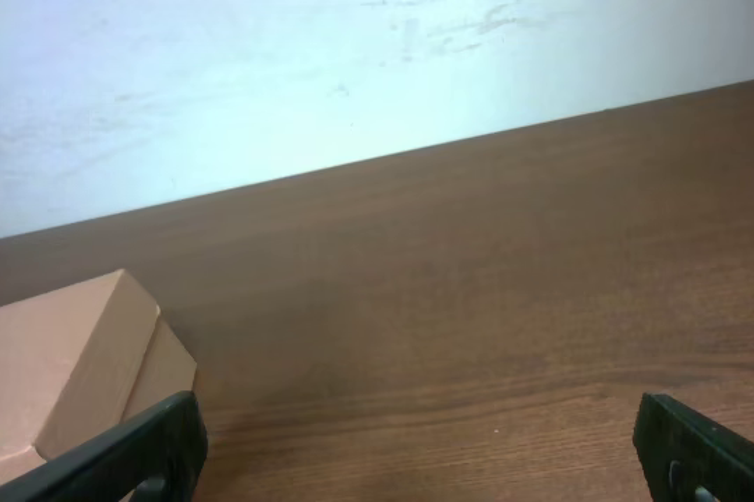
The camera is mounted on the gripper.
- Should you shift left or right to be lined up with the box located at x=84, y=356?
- Left
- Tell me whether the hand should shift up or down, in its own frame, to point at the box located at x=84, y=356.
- Down
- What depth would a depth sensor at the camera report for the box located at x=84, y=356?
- 0.236 m
